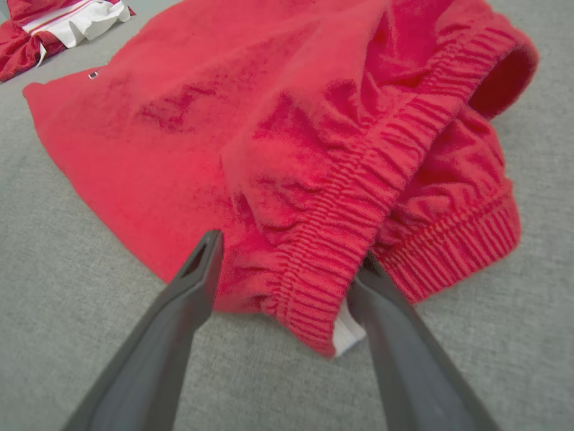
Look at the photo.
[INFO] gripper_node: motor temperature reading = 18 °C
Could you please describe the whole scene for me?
A soft red garment lies bunched up on a plain grey surface, with a bit of white showing beneath its gathered edge. Two dark gripper fingers reach in from the bottom of the view. Part of another red and white fabric item is visible in the top left corner.

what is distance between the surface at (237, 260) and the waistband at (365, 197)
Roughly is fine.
2 in

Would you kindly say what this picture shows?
A crumpled red garment with elasticated edges lies on a grey surface, with two dark gripper fingers in front of it.

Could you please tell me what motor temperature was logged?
The logged motor temperature was 18 °C.

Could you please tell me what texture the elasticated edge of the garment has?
It is gathered into many small ridges and puckers.

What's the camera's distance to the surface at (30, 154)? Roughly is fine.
8 in

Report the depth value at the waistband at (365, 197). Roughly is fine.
3 in

